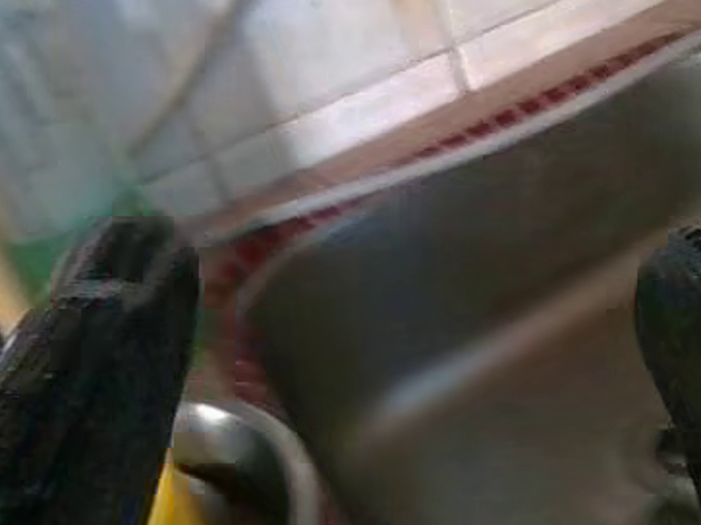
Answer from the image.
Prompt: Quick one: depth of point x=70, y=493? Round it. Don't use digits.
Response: Three inches.

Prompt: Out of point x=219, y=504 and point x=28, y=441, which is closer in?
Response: Point x=28, y=441.

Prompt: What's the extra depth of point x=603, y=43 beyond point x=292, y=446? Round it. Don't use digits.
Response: Thirteen inches.

